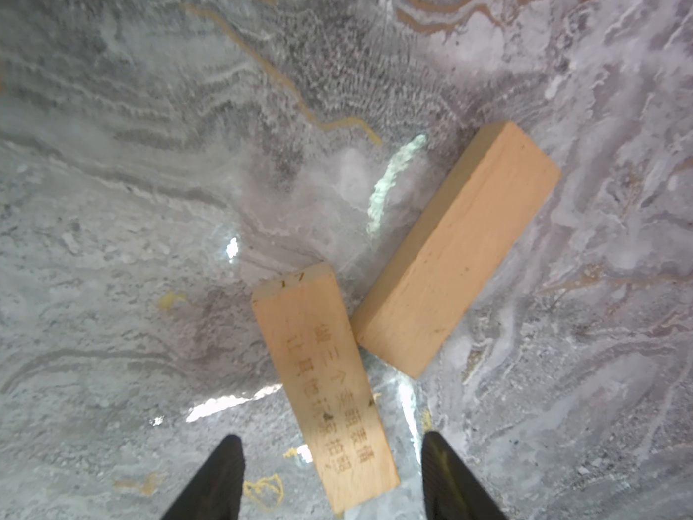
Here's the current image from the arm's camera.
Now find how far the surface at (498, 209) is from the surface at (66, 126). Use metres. 0.122 m
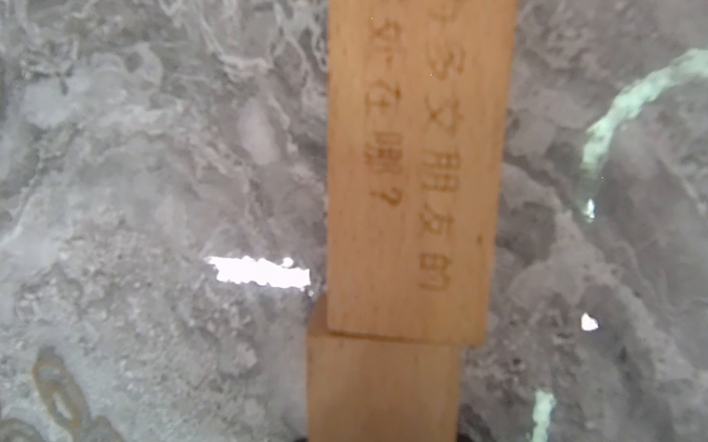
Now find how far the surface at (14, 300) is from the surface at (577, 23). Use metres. 0.118 m
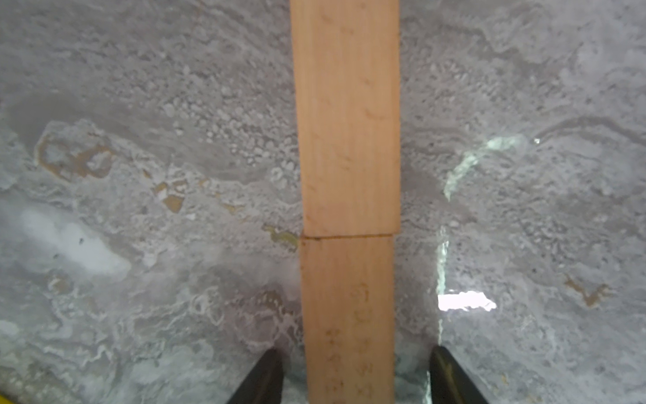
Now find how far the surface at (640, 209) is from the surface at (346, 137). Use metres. 0.092 m
